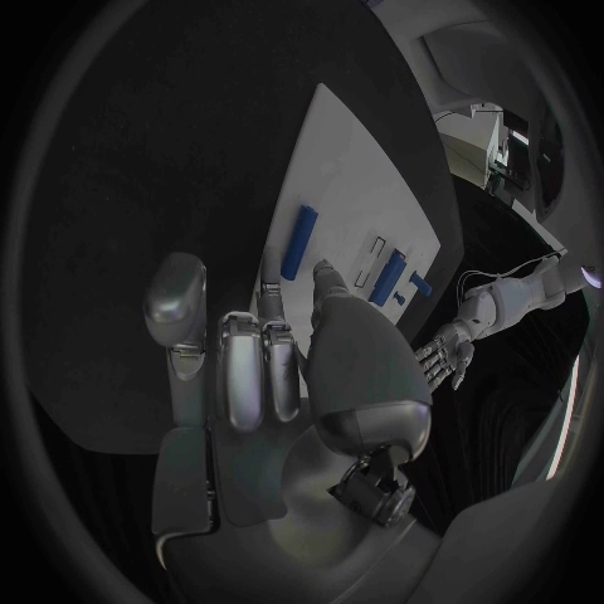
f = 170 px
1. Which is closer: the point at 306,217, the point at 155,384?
The point at 306,217
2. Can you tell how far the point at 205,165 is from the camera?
Approximately 3.4 in
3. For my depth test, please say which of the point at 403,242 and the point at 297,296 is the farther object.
The point at 403,242
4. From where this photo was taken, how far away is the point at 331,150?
Approximately 4.5 in
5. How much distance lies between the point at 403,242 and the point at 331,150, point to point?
Approximately 6.8 in
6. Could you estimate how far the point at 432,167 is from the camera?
Approximately 7.0 in
